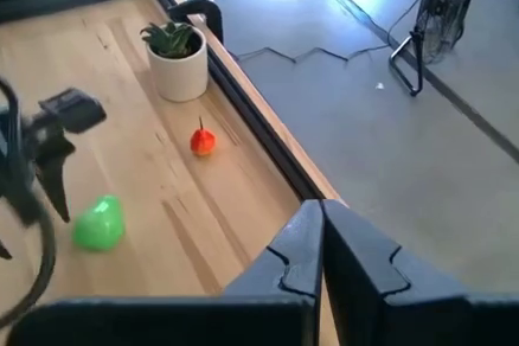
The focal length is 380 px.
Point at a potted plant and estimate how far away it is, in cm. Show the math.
Location: (175, 40)
Edges: (169, 23), (189, 98)
Apparent size = √((189 − 169)² + (98 − 23)²) = 78 px
Actual size ≈ 10.0 cm
Depth = focal length × actual size ÷ apparent size = 380 × 10.0 ÷ 78 = 48.7 cm
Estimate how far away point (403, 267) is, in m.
0.07
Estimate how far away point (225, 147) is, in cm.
48.7
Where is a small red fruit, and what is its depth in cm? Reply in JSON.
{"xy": [202, 140], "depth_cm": 46.1}
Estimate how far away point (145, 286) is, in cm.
37.6
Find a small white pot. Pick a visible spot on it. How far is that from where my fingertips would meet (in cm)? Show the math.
Where the fingertips would meet: pixel (326, 213), depth ≈ 10.9 cm
Small white pot: pixel (180, 75), depth ≈ 48.8 cm
Ahead = object depth − fingertip depth = 48.8 − 10.9 = 37.9 cm
Right of the fingertips ≈ -14.9 cm
Down from the fingertips ≈ -11.1 cm
Distance = √(ahead² + right² + down²) = √(37.9² + (-14.9)² + (-11.1)²) = 42.2 cm
